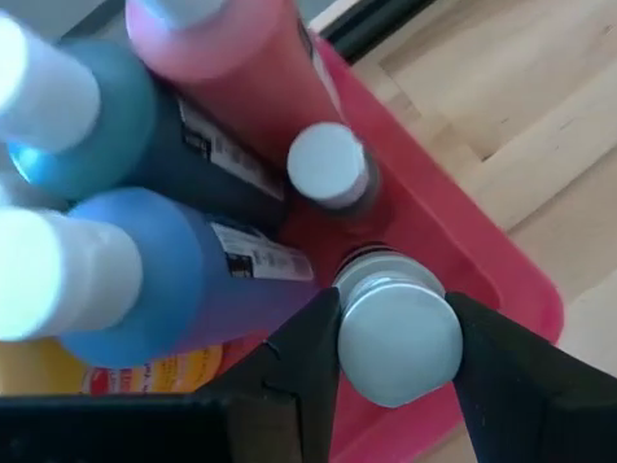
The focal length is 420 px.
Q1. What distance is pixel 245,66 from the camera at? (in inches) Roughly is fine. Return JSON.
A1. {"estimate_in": 5}

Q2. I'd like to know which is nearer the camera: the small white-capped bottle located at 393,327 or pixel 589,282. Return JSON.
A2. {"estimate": "small white-capped bottle located at 393,327"}

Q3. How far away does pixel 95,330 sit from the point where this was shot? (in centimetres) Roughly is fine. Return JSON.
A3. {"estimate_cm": 11}

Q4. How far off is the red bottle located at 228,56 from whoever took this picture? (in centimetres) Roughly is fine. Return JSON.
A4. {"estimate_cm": 12}

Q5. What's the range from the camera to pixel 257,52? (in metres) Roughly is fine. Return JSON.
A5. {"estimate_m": 0.12}

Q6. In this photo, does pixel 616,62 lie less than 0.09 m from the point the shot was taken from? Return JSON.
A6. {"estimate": false}

